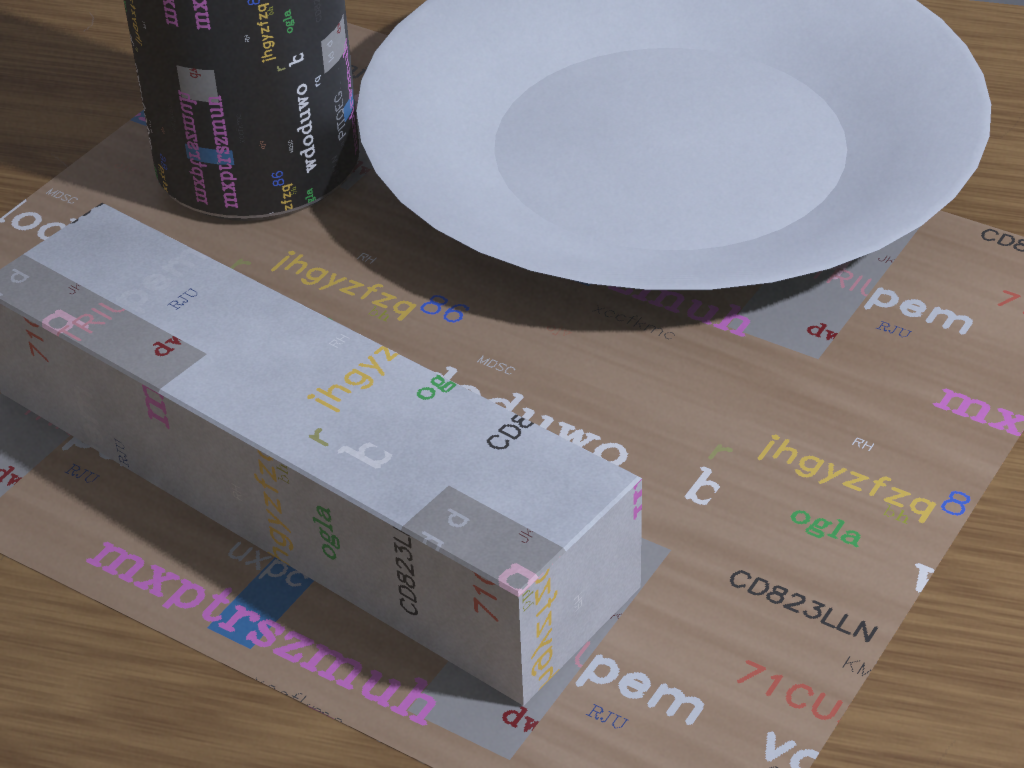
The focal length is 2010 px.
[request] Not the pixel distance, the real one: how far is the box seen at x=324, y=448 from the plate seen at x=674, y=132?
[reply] 8.3 inches
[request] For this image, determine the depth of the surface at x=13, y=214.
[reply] 25.1 inches
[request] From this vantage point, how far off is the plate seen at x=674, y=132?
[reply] 25.6 inches
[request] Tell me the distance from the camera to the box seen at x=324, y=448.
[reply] 19.4 inches
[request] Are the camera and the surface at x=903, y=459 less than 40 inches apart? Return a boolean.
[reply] true
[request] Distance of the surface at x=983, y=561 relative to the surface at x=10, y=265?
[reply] 10.7 inches
